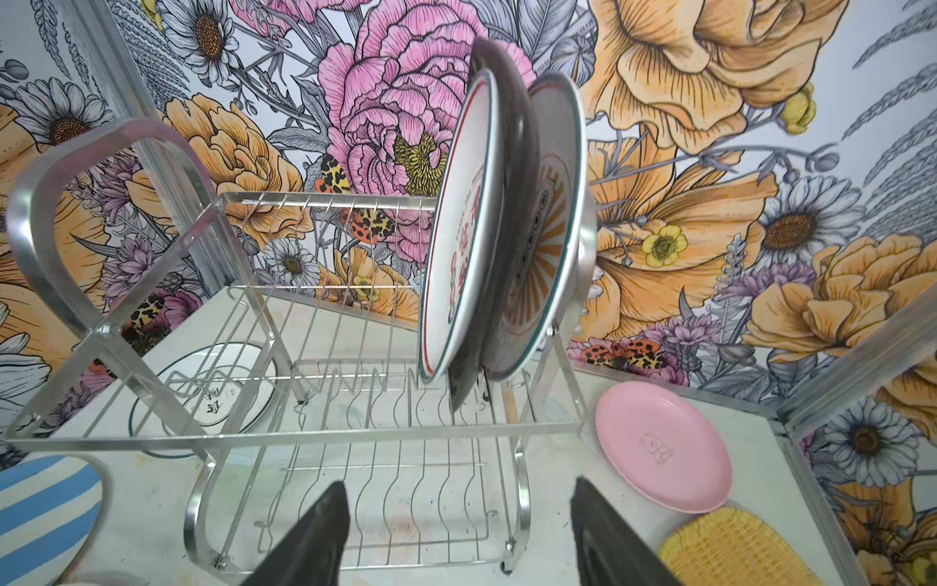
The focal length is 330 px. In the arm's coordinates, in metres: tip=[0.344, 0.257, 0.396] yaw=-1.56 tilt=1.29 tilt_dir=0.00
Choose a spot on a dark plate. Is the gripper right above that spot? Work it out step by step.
Dark plate: at (511, 203)
Spot straight below the gripper: below the image
Gap right in the image ≈ 0.024 m
Gap up in the image ≈ 0.110 m
Image right, in the arm's axes = (cos(yaw), sin(yaw)) = (cos(-1.56), sin(-1.56)) = (0.011, -1.000)
Image up, in the arm's axes = (-sin(yaw), cos(yaw)) = (1.000, 0.011)
Move = gap right × image right + gap up × image up = 0.024 × (0.011, -1.000) + 0.110 × (1.000, 0.011) = (0.110, -0.023) m
New position = tip + move = (0.344, 0.257) + (0.110, -0.023) = (0.454, 0.234) m
Distance to move = √(0.110² + (-0.023)²) = 0.112 m
Lined up (within 0.02 m)? 0.112 ≥ 0.02, so no
